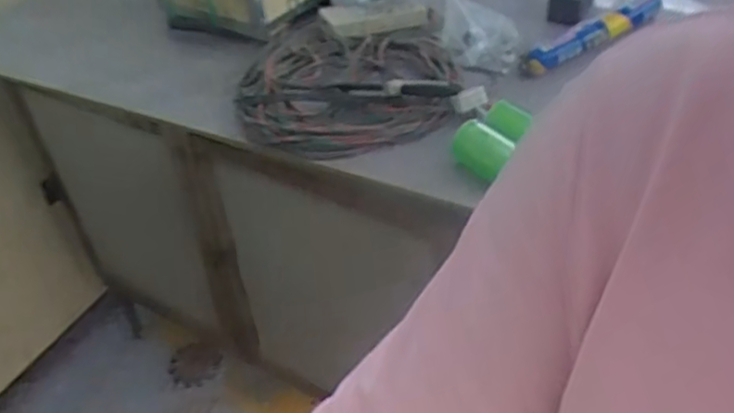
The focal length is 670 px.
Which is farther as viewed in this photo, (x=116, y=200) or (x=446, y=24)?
(x=116, y=200)

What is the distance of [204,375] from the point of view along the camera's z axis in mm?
1792

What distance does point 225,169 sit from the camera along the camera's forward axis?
1.057 m

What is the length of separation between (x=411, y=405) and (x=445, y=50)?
780 mm

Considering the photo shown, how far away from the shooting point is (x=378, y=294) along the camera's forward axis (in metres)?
0.930

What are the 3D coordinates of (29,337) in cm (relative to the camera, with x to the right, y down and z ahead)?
(-87.3, 33.8, 171.4)

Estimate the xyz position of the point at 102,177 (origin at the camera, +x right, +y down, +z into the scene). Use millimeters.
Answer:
(-525, -57, 1316)

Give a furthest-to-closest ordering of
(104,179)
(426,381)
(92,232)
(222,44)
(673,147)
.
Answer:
(92,232) → (104,179) → (222,44) → (426,381) → (673,147)

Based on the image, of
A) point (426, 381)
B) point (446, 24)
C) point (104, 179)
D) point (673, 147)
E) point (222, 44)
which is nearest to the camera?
point (673, 147)

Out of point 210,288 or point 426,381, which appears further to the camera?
point 210,288

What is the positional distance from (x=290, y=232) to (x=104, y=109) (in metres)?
0.400

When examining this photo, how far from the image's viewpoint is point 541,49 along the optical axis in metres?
0.975

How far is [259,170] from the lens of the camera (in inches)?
37.97

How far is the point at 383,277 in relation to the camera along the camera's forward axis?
0.915 metres

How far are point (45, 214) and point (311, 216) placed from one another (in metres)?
0.908

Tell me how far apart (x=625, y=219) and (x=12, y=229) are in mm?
1561

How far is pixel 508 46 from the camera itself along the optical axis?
1.021m

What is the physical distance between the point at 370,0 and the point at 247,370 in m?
0.835

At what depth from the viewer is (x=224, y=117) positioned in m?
1.005

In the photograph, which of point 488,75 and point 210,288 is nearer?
point 488,75

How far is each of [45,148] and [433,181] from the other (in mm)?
895

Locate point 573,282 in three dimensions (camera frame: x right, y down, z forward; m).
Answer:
(0.079, 0.029, 0.259)

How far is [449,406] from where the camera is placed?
0.331 metres
